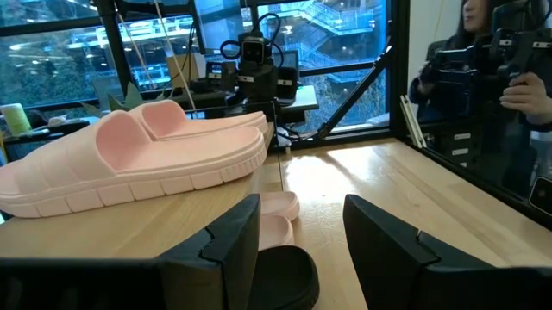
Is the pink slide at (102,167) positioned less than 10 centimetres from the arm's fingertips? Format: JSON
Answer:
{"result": false}
